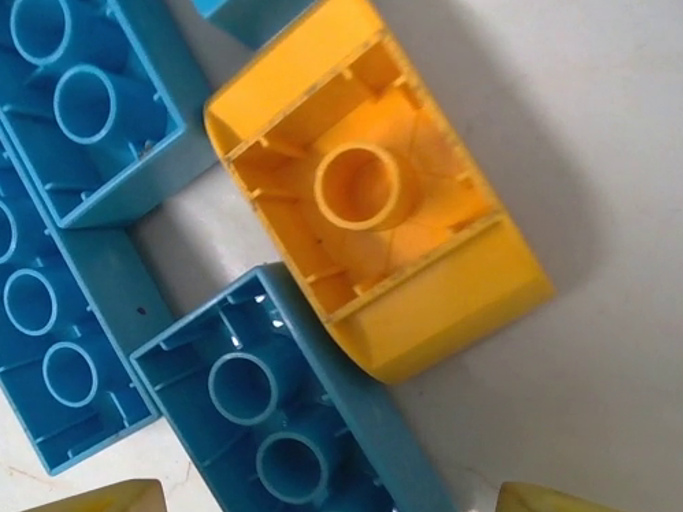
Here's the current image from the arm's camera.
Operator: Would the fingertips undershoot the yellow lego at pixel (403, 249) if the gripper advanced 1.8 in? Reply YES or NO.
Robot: NO
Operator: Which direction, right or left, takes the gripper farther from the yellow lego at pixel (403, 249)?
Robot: left
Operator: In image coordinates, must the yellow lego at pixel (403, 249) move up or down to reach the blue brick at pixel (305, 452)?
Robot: down
